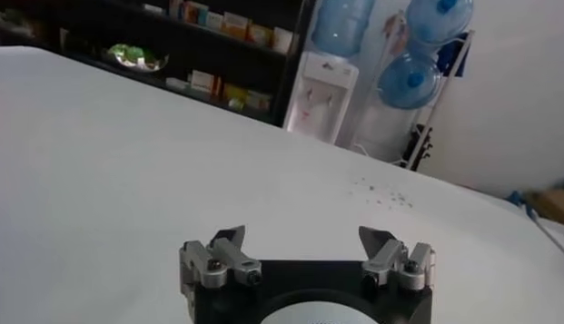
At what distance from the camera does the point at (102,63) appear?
Around 71.4 inches.

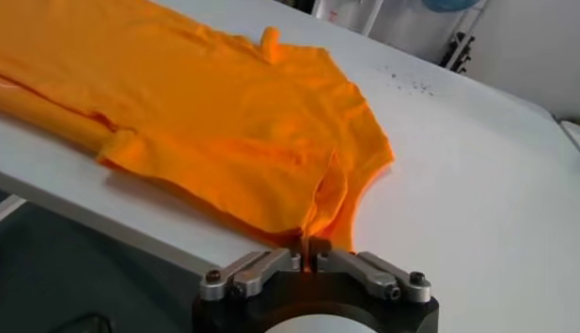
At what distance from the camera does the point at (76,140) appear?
Around 9.9 inches.

